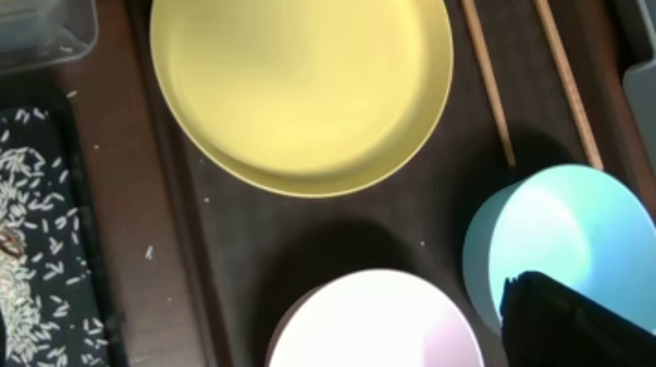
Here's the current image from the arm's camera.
> Where does the light blue bowl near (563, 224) sit laterally compared with the fingertips, in centimeters? Format: JSON Positive means right.
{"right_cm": 20.2}
> Does aligning the hand with the round yellow-green plate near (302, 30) involve moving right? Format: JSON
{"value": true}
> What is the forward (approach-axis) distance from the jaw tips to the light blue bowl, in centimeters? Format: JSON
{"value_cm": 23.4}
> At what distance from the camera does the round yellow-green plate appear, in centimeters? Format: JSON
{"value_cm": 36.6}
